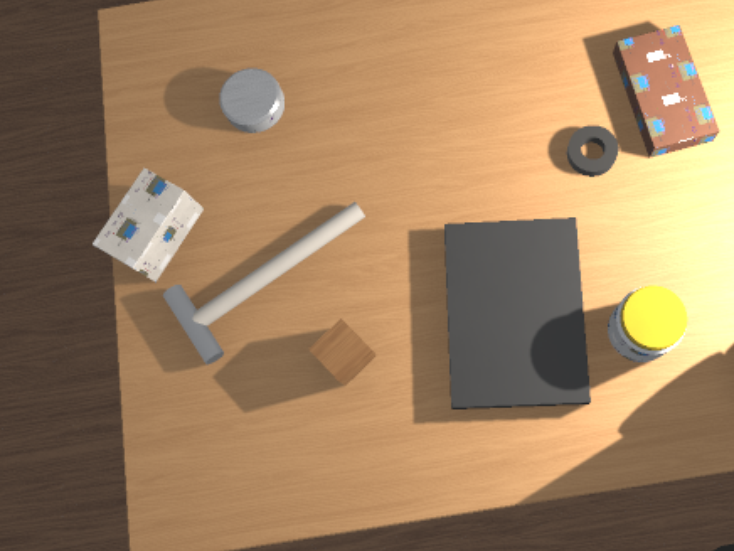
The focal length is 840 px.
[INFO] camera-to-pixel (583, 132) distance: 109.8cm
[INFO] the hammer at (251, 283)–pixel (654, 123) distance: 56.6cm
[INFO] distance from pixel (583, 132) to the box at (515, 314): 26.5cm
[INFO] camera range to the hammer at (251, 283): 110.5cm
